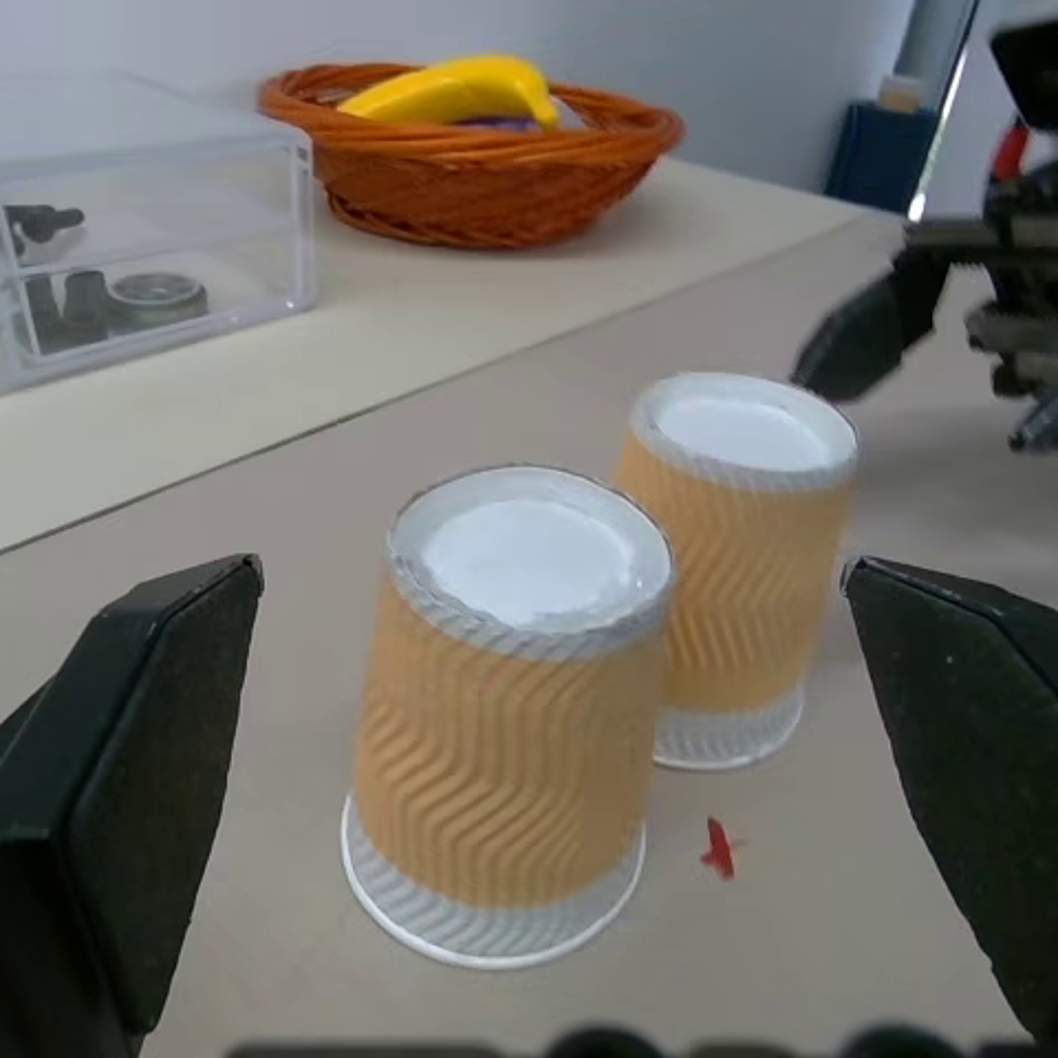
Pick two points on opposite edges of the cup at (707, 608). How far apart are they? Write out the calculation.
Physical size ~ 10.2 cm
Edges: (676, 765), (753, 378)
Size in the image = sqrt((753 - 676)**2 + (765 - 378)**2) = 395 px
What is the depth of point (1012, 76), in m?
0.265
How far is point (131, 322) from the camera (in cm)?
40.6
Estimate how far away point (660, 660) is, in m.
0.170
